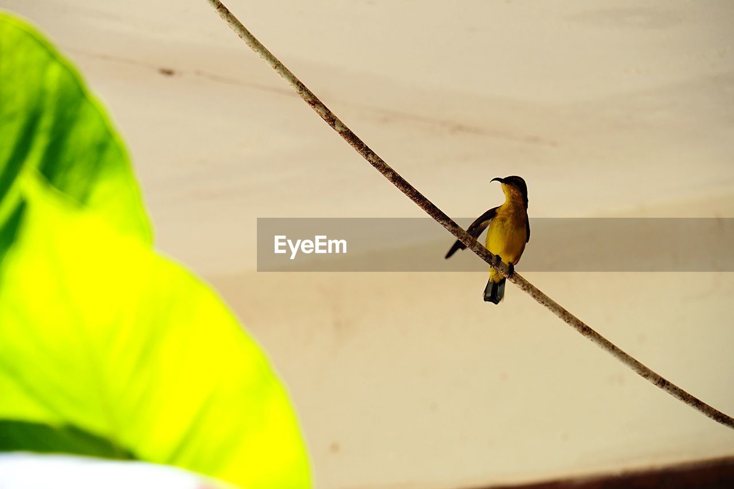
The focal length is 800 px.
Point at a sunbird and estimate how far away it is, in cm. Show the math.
Position in the image: (502, 232)
Opposite edges: (487, 301), (515, 176)
Apparent span = √((515 - 487)² + (301 - 176)²) = 128 px
Actual span ≈ 9.2 cm
Depth = focal length · actual span / apparent span = 800 · 9.2 / 128 = 57.5 cm
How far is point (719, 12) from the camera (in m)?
0.795
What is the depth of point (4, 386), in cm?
28.1
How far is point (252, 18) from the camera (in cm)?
77.0
